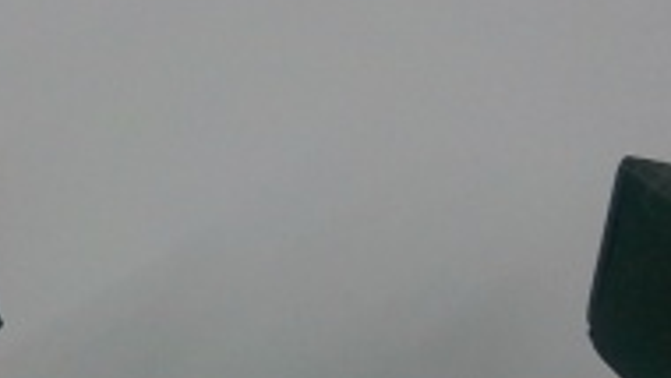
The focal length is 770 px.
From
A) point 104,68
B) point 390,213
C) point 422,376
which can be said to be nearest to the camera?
point 422,376

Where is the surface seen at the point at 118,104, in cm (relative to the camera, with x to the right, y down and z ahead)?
(-6.0, -2.3, 20.8)

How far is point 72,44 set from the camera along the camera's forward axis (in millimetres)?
226

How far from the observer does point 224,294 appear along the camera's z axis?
166 mm

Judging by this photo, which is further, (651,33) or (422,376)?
(651,33)

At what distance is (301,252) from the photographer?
0.174 metres

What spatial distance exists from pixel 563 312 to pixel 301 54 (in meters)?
0.102

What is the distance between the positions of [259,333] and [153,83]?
89 mm

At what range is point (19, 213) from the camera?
0.182m

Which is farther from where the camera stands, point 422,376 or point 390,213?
point 390,213

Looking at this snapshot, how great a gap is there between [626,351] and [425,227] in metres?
0.082

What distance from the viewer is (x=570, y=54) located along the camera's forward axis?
8.52 inches

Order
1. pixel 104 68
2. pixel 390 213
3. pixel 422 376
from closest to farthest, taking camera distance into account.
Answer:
1. pixel 422 376
2. pixel 390 213
3. pixel 104 68

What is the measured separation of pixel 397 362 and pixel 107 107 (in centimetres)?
10.8

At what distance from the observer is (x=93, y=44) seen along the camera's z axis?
22.6cm

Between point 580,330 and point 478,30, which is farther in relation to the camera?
point 478,30

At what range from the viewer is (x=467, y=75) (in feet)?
0.696

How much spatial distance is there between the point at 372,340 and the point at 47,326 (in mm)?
70

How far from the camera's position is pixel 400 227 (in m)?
0.178

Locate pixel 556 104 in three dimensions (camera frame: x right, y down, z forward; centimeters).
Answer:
(5.5, -2.1, 20.4)

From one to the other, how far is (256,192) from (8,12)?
0.115 m

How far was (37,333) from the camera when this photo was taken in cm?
15.9

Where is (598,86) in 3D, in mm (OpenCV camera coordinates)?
(67, -26, 209)
